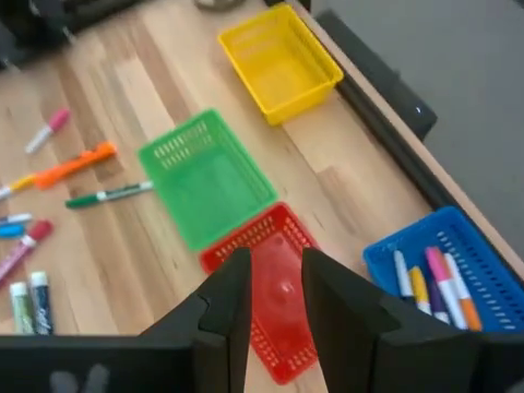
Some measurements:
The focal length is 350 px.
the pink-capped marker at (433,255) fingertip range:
35.1 centimetres
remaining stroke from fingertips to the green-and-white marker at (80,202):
35.1 centimetres
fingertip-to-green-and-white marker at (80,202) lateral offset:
left 23.2 centimetres
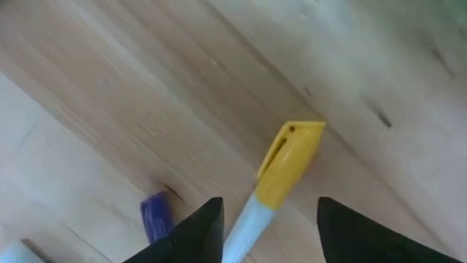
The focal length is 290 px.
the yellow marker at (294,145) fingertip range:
2.4 centimetres
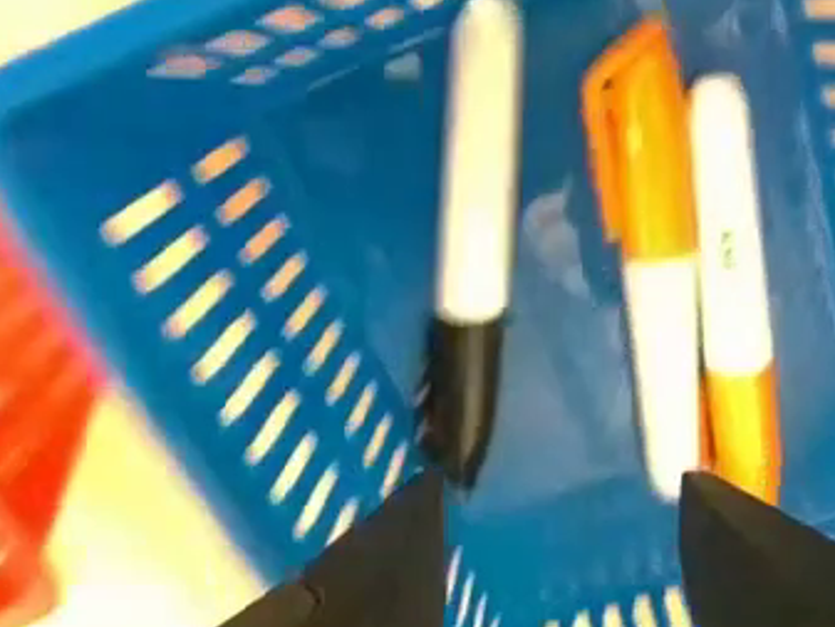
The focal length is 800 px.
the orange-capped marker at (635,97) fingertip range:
6.3 centimetres
